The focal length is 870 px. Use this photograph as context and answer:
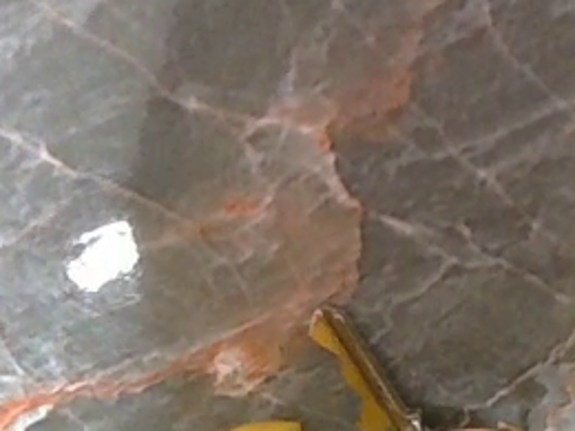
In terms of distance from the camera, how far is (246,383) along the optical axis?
0.306 ft

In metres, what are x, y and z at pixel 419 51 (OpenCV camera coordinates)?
(0.011, -0.013, 0.070)

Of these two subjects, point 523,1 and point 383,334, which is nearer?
point 523,1

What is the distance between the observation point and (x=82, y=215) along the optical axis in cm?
8.5

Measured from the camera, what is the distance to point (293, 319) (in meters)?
0.087

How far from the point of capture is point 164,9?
0.236 ft

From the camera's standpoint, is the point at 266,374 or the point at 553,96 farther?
the point at 266,374

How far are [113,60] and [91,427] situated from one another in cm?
4.4

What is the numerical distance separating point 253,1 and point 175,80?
10 mm

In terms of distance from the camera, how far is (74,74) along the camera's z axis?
7.7 cm

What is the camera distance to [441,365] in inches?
3.45

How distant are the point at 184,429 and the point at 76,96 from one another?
0.130 feet

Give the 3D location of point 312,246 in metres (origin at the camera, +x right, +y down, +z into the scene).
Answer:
(0.003, 0.003, 0.082)

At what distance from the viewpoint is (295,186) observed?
0.079 meters

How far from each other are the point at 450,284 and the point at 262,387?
2.4cm

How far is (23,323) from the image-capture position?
0.307ft

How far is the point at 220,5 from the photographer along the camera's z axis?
0.071 metres

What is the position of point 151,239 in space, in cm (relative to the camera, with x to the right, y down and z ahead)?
(-1.2, 0.2, 8.5)

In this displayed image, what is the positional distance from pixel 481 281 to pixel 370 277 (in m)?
0.011
